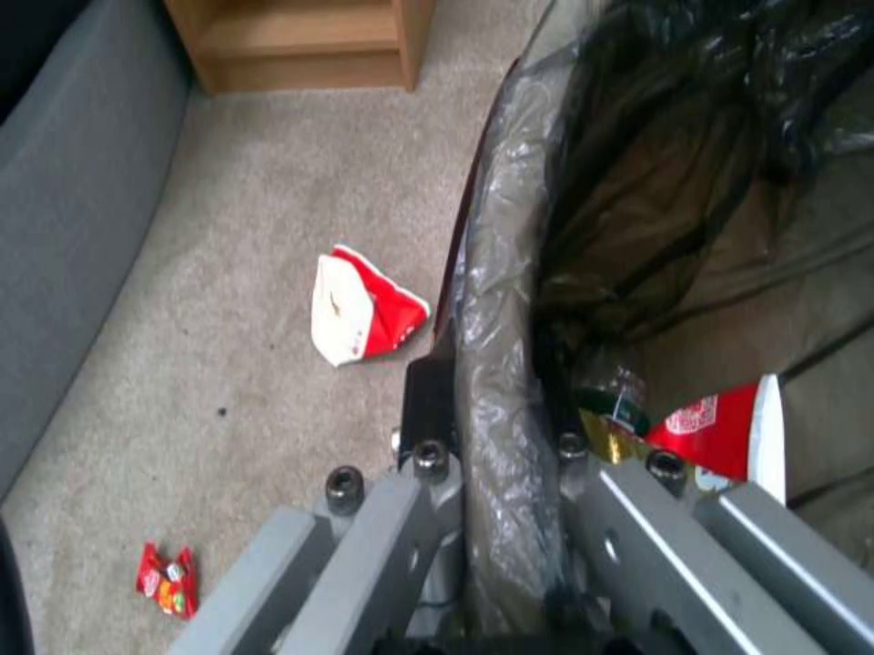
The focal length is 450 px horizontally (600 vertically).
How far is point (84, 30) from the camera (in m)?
0.570
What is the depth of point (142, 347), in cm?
57.5
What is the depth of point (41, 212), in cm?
51.2
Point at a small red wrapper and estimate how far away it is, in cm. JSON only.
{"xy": [166, 580], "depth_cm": 43.6}
